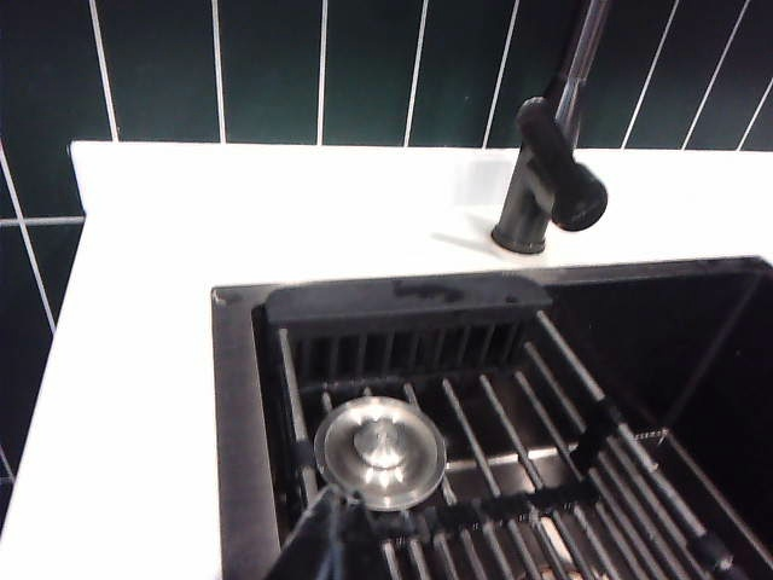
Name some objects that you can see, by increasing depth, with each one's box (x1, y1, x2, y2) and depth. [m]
1. black kitchen sink: [213, 259, 773, 579]; 0.339 m
2. round metal sink strainer: [314, 396, 446, 511]; 0.347 m
3. black dish drying rack: [256, 273, 745, 580]; 0.385 m
4. black faucet: [492, 0, 611, 254]; 0.406 m

